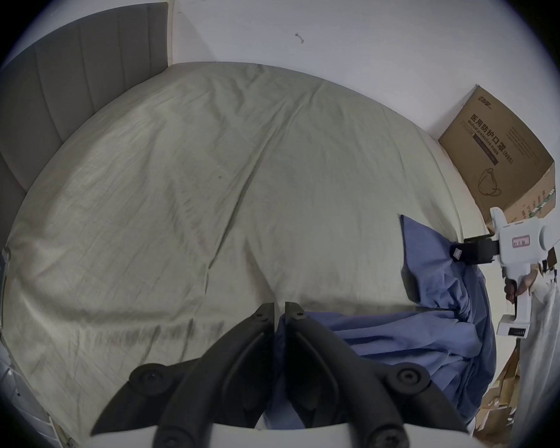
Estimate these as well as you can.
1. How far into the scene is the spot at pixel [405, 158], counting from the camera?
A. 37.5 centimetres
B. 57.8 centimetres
A
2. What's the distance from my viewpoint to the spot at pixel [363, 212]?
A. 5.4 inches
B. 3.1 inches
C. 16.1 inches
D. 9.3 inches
D
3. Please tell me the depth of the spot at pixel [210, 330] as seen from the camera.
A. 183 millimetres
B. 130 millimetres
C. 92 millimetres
B
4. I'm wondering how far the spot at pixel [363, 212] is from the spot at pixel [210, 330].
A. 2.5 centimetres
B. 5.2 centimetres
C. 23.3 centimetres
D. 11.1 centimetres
C
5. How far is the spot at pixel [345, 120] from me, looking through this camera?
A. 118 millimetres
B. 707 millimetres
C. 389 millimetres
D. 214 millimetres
C
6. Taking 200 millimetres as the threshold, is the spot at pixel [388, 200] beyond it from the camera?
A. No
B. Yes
B
